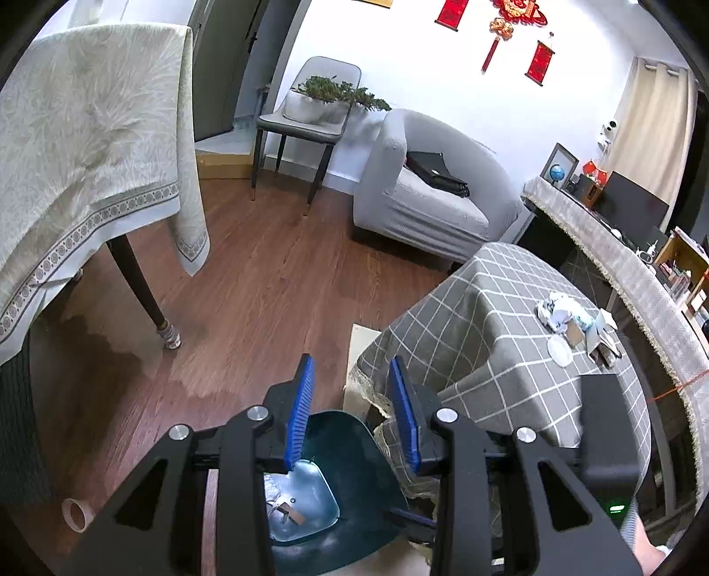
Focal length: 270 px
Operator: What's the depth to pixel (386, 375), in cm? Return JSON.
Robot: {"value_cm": 41}
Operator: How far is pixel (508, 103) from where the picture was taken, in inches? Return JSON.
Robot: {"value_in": 46}
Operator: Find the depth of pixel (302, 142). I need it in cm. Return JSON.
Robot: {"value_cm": 151}
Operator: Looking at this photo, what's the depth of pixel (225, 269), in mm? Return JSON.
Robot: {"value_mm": 894}
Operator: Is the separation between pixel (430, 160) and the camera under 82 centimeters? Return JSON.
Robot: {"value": false}
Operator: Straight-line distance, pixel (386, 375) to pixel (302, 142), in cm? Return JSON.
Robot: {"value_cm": 158}
